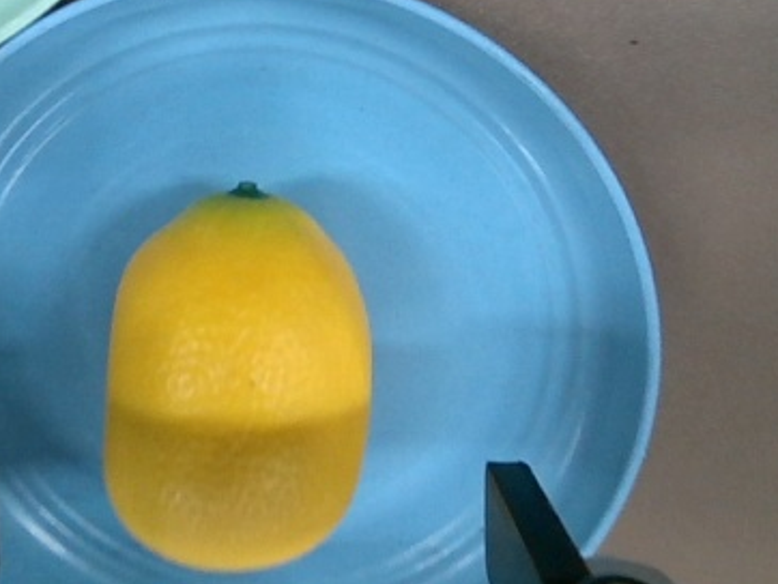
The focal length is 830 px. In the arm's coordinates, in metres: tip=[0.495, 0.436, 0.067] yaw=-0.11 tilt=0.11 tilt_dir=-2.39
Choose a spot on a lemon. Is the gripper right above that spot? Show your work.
Lemon: at (239, 351)
Where the gripper would land: (244, 463)
Gap right in the picture ≈ 0.000 m
Gap up in the picture ≈ 0.022 m
Picture right, in the arm's axes = (cos(yaw), sin(yaw)) = (cos(-0.11), sin(-0.11)) = (0.994, -0.110)
Picture up, in the arm's axes = (-sin(yaw), cos(yaw)) = (0.110, 0.994)
Move = gap right * picture right + gap up * picture up = 0.000 * (0.994, -0.110) + 0.022 * (0.110, 0.994) = (0.002, 0.022) m
New position = tip + move = (0.495, 0.436) + (0.002, 0.022) = (0.497, 0.458) m
Length of the move = sqrt(0.002^2 + 0.022^2) = 0.022 m
Lined up (within 0.02 m)? 0.022 >= 0.02, so no
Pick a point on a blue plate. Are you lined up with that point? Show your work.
Blue plate: at (329, 89)
Where the gripper would land: (244, 463)
Gap right in the picture ≈ 0.017 m
Gap up in the picture ≈ 0.071 m
Picture right, in the arm's axes = (cos(yaw), sin(yaw)) = (cos(-0.11), sin(-0.11)) = (0.994, -0.110)
Picture up, in the arm's axes = (-sin(yaw), cos(yaw)) = (0.110, 0.994)
Move = gap right * picture right + gap up * picture up = 0.017 * (0.994, -0.110) + 0.071 * (0.110, 0.994) = (0.025, 0.069) m
New position = tip + move = (0.495, 0.436) + (0.025, 0.069) = (0.520, 0.505) m
Length of the move = sqrt(0.025^2 + 0.069^2) = 0.073 m
Lined up (within 0.02 m)? 0.073 >= 0.02, so no
